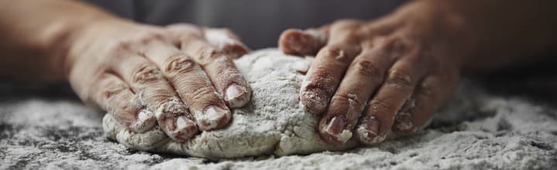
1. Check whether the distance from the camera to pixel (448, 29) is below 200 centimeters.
yes
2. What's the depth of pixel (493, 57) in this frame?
Roughly 100.3 centimeters.
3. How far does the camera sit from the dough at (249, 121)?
67.4 centimeters or so.
